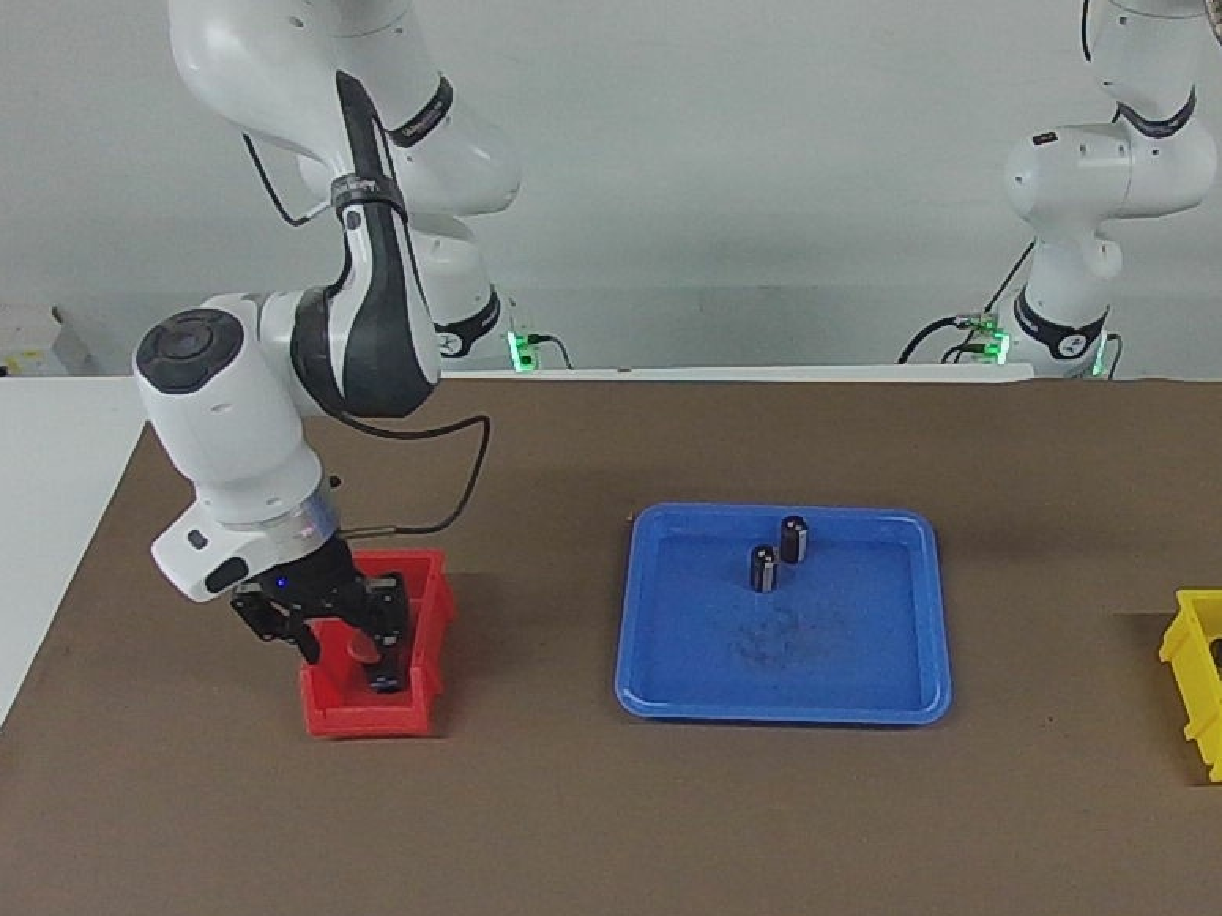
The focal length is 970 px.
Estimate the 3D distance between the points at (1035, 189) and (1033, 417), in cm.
26.6
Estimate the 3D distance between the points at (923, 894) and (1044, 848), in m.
0.124
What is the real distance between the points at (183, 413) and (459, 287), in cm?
65.2
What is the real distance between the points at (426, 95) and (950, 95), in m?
0.926
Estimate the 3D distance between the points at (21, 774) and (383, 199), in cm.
65.8
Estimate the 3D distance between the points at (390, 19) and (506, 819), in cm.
78.3
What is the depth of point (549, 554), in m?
1.079
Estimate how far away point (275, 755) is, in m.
0.931
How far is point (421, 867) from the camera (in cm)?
87.4
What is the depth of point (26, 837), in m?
0.880
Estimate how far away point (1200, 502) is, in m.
1.136
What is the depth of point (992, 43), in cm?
152.9
